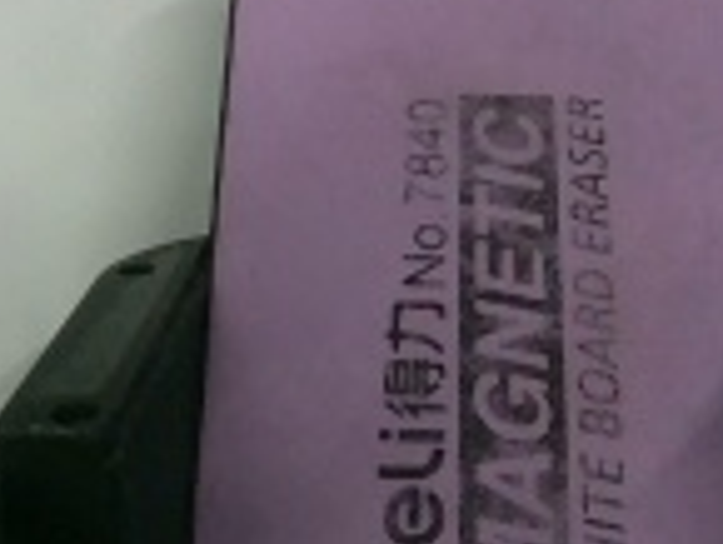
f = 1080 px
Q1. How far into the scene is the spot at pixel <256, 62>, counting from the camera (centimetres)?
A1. 9.2 cm

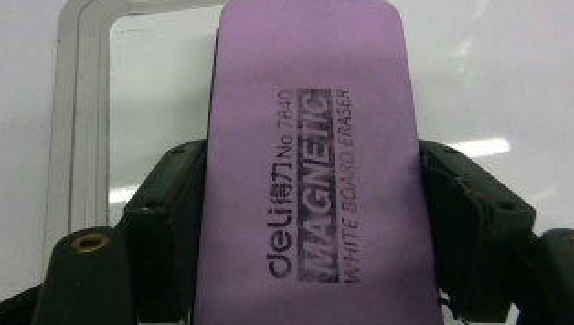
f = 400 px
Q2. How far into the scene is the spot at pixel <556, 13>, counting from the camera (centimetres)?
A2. 14.7 cm

